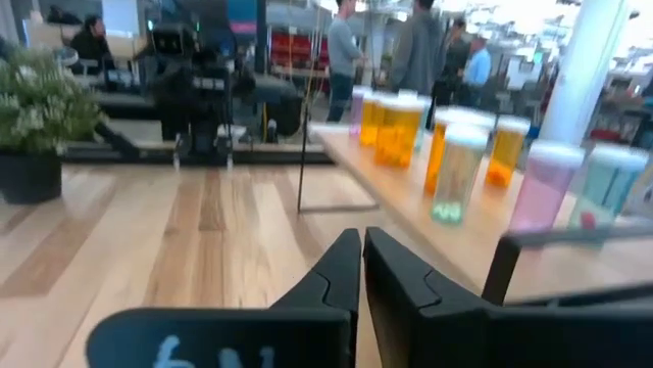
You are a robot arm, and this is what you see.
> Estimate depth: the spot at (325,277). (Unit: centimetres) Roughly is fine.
7 centimetres
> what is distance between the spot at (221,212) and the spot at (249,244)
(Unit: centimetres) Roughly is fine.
11 centimetres
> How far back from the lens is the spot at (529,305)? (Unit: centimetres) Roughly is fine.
15 centimetres
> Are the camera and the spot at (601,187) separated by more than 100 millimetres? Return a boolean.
true
